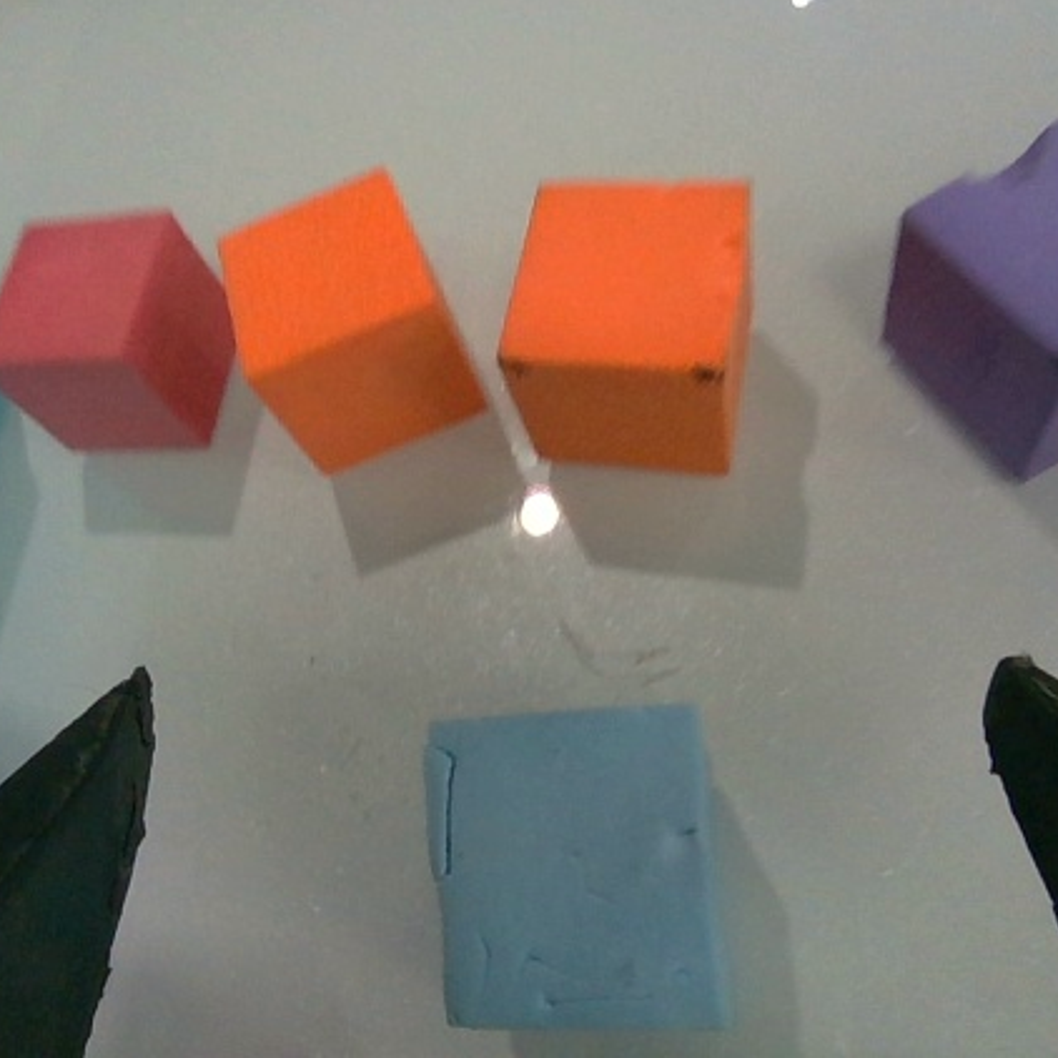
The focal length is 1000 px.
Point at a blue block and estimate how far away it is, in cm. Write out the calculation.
Location: (570, 818)
Edges: (438, 886), (710, 863)
Span in pixels = sqrt((710 - 438)^2 + (886 - 863)^2) = 273 px
Physical span: about 5.5 cm
Distance = focal length * physical span / span in pixels = 1000 * 5.5 / 273 = 20.1 cm
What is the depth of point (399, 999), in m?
0.261
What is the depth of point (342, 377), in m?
0.300
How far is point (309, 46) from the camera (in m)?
0.455
